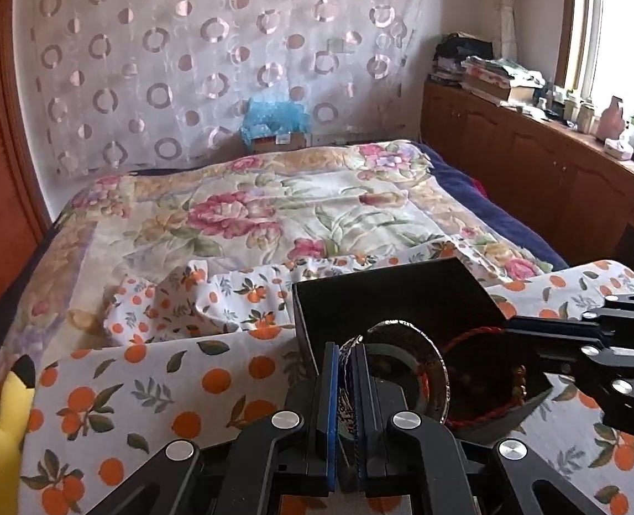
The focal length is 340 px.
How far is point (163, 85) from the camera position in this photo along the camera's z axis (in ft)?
5.008

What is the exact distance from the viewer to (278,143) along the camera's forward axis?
1.697m

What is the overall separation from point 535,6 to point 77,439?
239.1 cm

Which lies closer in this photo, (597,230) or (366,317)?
(366,317)

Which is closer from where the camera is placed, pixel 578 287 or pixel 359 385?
pixel 359 385

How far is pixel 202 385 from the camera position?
222mm

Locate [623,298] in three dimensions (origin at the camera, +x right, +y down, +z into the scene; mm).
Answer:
(174, 22, 135)

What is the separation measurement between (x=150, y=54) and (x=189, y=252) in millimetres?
1326

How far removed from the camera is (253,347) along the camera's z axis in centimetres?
24.8

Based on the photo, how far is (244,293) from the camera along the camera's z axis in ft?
2.171

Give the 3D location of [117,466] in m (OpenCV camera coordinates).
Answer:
(-0.137, 0.136, 0.166)

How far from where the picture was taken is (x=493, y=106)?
1440 mm

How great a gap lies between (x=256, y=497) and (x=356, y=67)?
207.1cm

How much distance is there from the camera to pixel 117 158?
1661 millimetres

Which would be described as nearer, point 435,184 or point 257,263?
point 257,263

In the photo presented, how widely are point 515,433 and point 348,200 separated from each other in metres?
0.899

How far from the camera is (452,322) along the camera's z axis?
242mm

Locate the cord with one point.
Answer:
(462, 374)
